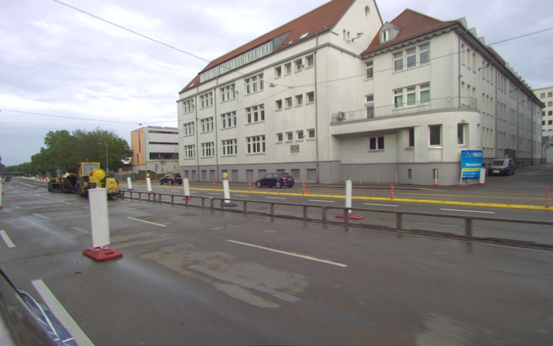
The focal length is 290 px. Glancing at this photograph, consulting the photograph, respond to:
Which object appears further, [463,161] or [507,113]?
[507,113]

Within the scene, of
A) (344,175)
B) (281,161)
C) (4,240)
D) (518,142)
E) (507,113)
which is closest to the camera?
(4,240)

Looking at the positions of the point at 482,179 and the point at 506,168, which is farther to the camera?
the point at 506,168

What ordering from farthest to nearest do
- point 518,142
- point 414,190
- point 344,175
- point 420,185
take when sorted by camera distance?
point 518,142
point 344,175
point 420,185
point 414,190

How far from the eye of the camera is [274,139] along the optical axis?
1338 inches

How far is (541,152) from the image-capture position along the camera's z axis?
64103 mm

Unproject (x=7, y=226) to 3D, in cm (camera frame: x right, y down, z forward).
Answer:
(-888, 177, 966)

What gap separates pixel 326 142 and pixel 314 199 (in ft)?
46.1

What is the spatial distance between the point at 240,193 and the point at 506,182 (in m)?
23.4

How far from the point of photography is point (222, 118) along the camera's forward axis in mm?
42237

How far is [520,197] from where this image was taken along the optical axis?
1498 cm

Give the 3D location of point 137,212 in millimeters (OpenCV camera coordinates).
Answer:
(-6351, 1852, 13584)

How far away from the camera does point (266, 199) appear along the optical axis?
16739mm

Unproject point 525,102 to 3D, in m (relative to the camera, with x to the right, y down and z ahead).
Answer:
(44.01, -11.77, 49.89)

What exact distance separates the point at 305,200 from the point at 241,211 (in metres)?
3.90

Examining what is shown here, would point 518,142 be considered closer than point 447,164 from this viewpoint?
No

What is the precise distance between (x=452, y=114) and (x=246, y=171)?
23.9 m

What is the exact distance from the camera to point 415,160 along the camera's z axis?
2356 cm

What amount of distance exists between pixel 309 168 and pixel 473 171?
561 inches

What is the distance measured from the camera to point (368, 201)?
44.4 feet

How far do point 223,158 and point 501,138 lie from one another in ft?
124

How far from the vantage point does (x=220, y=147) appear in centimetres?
4210

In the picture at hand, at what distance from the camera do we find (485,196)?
1628 centimetres
